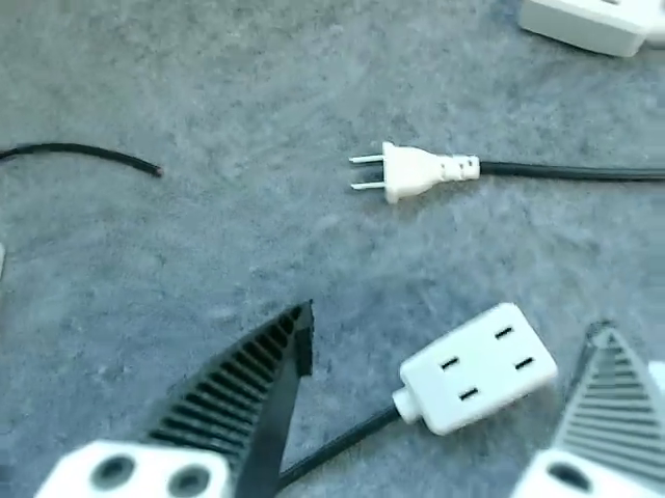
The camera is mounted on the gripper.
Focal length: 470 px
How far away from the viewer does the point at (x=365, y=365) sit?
19.7 cm.

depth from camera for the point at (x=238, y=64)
26.0 cm.

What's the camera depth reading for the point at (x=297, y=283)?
21.5 cm.

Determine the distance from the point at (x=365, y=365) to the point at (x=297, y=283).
4.8 cm.

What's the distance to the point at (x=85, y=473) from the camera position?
7.2 cm.

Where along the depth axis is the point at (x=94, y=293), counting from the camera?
23.8 cm.

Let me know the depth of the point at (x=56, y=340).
23.3 cm.

